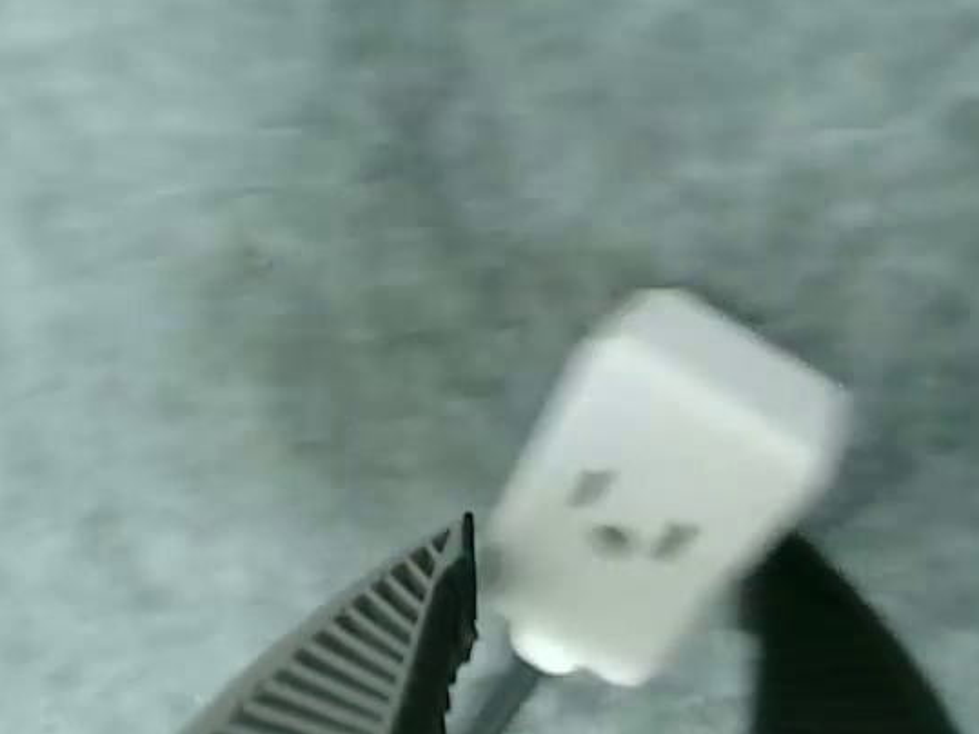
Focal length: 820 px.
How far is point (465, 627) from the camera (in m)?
0.112
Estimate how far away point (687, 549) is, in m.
0.105
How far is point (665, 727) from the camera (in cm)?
13.1
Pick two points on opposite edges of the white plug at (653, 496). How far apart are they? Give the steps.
Physical size ≈ 5.8 cm
Edge pixels: (549, 670), (752, 332)
Size in the image = sqrt((752 - 549)^2 + (670 - 332)^2) = 394 px
